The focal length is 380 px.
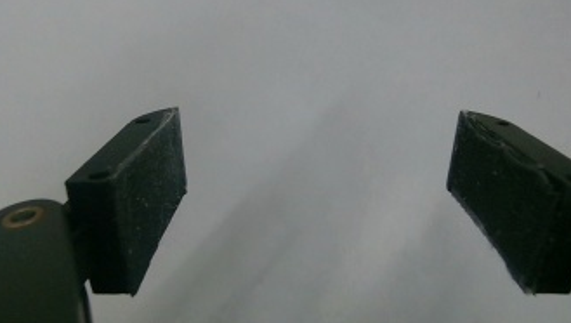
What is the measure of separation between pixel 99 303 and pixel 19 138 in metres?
0.079

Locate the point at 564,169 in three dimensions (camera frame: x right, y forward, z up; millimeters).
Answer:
(55, 73, -2)

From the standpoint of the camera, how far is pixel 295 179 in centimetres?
15.7

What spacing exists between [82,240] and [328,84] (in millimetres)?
126

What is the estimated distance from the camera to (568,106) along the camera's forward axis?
0.562 feet

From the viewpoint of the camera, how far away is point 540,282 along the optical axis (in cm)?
7.6

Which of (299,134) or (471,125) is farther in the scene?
(299,134)

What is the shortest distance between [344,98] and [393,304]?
0.088 meters

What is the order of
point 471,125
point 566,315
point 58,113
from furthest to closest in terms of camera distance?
point 58,113 → point 566,315 → point 471,125

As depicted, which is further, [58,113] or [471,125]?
[58,113]

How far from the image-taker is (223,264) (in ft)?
0.475

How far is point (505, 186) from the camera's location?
83mm

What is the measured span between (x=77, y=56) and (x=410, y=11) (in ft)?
0.537

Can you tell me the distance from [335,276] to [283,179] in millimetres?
43

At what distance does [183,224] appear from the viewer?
150 millimetres

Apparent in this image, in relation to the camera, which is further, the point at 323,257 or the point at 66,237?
the point at 323,257

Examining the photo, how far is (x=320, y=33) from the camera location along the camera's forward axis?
0.181 meters

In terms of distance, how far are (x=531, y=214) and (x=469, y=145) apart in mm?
26

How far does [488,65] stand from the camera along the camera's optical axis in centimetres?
17.8

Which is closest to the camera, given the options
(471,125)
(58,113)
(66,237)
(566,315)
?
(66,237)

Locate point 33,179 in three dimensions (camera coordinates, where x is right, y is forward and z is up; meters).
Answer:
(-0.102, 0.155, -0.007)

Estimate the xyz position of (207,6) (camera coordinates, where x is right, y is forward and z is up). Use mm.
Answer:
(-39, 186, 78)

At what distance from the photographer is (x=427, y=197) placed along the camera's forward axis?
15.5 centimetres
